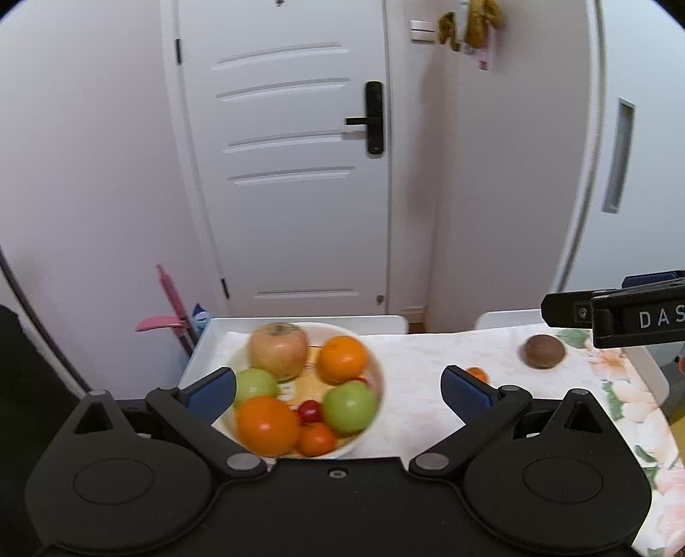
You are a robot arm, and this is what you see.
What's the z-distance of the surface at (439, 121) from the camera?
Around 99.9 centimeters.
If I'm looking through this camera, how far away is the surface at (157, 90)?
I'd say 83.5 centimeters.
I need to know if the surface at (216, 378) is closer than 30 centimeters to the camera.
Yes
